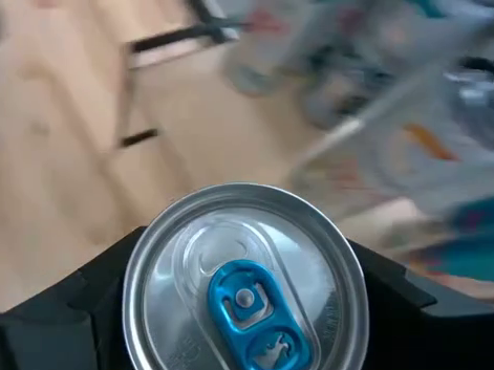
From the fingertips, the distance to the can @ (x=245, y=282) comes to 35 millimeters.
